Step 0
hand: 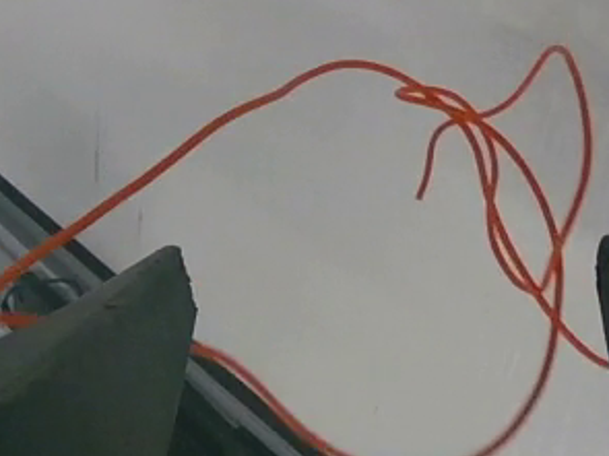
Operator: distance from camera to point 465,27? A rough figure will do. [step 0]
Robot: 0.25 metres.
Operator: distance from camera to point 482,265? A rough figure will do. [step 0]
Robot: 0.28 metres.
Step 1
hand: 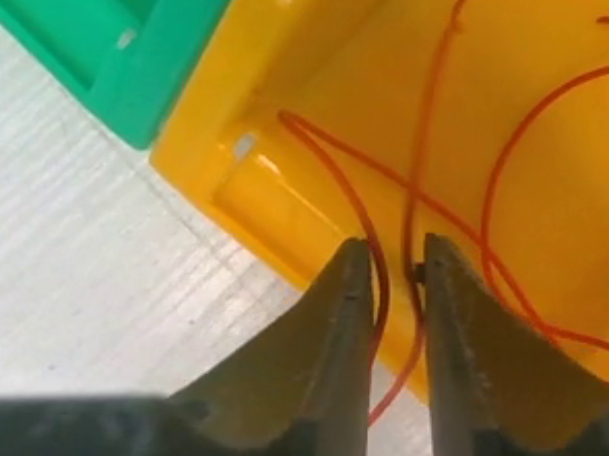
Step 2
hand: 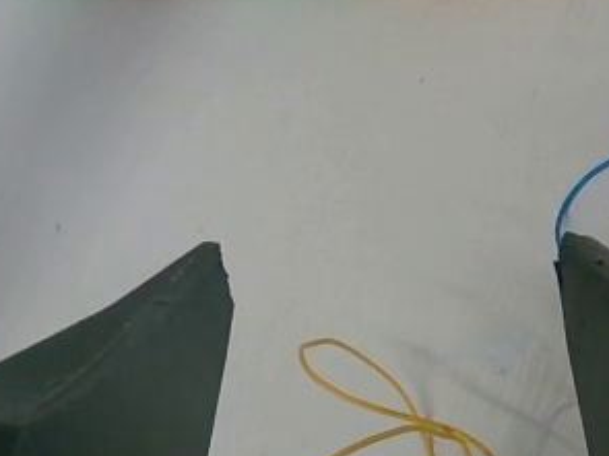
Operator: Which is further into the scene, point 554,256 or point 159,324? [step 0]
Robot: Point 554,256.
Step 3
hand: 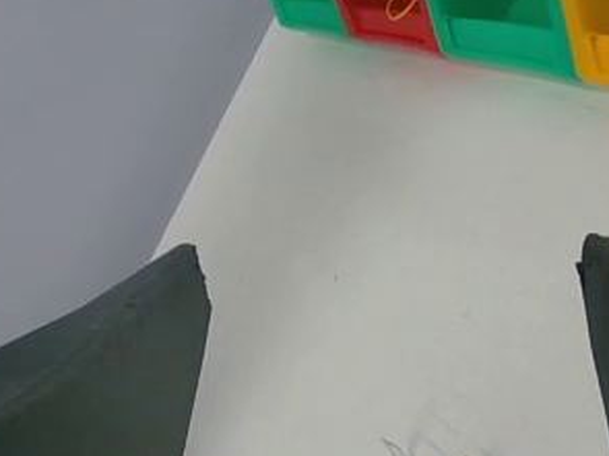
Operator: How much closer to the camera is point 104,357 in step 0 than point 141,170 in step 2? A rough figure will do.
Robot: 0.36 metres.
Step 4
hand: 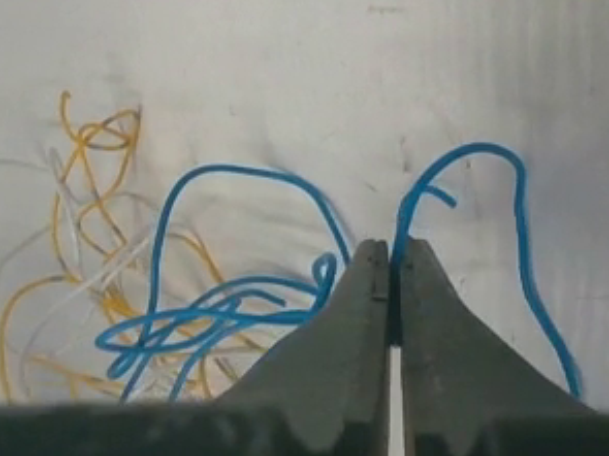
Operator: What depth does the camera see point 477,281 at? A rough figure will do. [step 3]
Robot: 0.47 metres.
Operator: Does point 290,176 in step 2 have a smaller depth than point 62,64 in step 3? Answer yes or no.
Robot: Yes.
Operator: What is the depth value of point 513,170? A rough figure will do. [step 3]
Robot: 0.48 metres.
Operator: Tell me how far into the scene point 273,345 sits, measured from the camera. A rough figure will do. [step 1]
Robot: 0.10 metres.
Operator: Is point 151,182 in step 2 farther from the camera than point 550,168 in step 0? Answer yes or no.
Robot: Yes.
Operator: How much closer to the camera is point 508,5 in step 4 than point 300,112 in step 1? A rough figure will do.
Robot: 0.04 metres.
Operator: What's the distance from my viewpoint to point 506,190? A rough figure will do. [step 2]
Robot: 0.29 metres.
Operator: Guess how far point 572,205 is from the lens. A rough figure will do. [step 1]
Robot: 0.19 metres.
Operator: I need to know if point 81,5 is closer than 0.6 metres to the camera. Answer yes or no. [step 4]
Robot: Yes.
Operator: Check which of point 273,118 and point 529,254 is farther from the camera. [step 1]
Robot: Point 529,254.
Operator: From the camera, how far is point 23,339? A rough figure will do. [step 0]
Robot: 0.11 metres.
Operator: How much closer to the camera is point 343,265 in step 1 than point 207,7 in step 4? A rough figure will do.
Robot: 0.09 metres.
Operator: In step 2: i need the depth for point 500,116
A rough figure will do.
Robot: 0.31 metres.
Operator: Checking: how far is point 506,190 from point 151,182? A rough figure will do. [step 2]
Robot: 0.23 metres.
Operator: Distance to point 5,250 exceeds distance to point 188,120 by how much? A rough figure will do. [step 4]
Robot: 0.10 metres.
